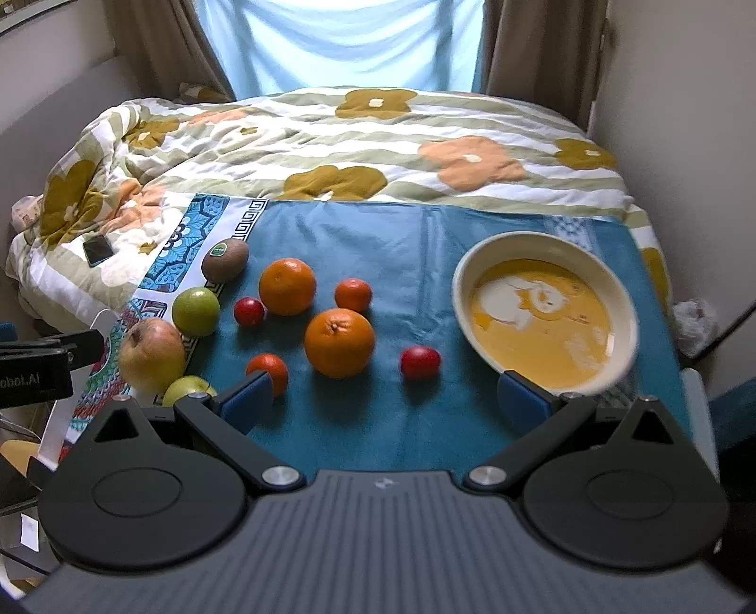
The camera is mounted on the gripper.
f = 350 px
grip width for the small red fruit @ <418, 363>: 35 millimetres.
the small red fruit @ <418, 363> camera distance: 294 millimetres.
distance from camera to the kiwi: 364 millimetres.
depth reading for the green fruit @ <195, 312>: 311 millimetres.
